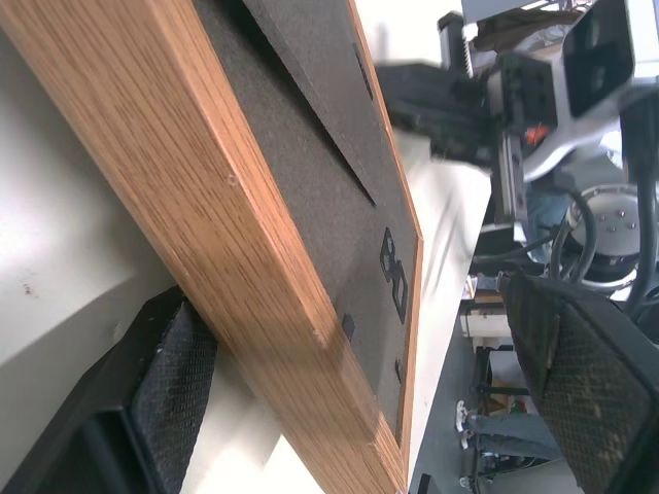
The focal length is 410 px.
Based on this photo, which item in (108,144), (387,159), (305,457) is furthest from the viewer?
(387,159)

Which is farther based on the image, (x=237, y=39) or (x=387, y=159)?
(x=387, y=159)

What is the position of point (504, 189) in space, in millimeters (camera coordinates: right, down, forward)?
(80, -27, 185)

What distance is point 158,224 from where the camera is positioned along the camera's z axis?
66 millimetres

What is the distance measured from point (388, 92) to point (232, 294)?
149 mm

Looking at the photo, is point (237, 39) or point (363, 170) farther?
point (363, 170)

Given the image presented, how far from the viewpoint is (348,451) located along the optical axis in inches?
3.55

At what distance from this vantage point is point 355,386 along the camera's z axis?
0.276 ft

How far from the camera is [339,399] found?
80mm

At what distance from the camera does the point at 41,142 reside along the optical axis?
72 mm

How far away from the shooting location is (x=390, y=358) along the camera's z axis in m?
0.118

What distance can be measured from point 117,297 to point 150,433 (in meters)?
0.034

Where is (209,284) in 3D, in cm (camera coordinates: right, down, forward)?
(-2.0, 0.6, 6.9)

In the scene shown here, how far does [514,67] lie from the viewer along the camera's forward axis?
0.590 feet

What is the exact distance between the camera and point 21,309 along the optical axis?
70mm

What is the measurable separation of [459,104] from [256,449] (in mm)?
167

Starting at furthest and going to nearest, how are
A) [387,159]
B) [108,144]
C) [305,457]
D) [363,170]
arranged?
[387,159] → [363,170] → [305,457] → [108,144]

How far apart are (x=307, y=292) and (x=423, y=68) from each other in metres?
0.152

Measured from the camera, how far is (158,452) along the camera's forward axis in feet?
0.203

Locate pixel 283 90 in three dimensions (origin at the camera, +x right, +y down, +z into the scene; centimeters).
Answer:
(-1.0, -3.4, 8.7)

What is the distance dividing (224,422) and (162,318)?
46mm

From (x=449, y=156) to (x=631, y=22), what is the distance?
0.088m

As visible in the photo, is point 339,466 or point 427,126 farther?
point 427,126
